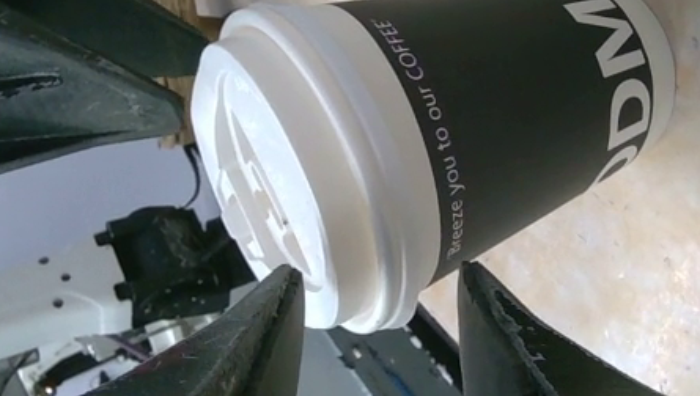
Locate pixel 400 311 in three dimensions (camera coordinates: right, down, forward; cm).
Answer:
(1.2, 2.5, 15.3)

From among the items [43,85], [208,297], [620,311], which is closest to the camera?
[43,85]

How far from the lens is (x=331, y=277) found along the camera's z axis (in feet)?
0.465

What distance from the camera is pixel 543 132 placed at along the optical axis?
160mm

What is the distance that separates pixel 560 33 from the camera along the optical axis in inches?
6.66

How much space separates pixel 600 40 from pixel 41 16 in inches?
6.59

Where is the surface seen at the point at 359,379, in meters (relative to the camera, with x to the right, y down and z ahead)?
(0.009, 0.149, 0.563)

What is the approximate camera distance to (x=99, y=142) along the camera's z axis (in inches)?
8.34

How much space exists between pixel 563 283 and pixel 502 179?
0.140 metres

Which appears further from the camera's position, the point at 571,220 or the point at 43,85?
the point at 571,220

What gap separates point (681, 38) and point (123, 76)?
160 millimetres

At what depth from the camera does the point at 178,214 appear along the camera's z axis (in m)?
0.557

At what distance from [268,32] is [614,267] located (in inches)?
6.48

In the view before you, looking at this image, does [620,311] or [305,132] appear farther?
[620,311]

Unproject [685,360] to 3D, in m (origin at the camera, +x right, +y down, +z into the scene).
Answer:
(0.117, 0.057, 0.230)

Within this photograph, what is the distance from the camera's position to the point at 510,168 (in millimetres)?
156

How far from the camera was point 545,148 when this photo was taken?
0.161 m

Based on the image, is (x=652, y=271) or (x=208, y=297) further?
(x=208, y=297)

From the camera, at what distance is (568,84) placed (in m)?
0.165

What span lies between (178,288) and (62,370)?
538 mm

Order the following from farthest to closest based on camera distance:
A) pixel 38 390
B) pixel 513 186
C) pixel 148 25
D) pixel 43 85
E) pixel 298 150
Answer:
pixel 38 390, pixel 148 25, pixel 43 85, pixel 513 186, pixel 298 150

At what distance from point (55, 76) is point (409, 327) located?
30.4cm

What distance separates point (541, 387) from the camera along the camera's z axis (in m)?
0.080
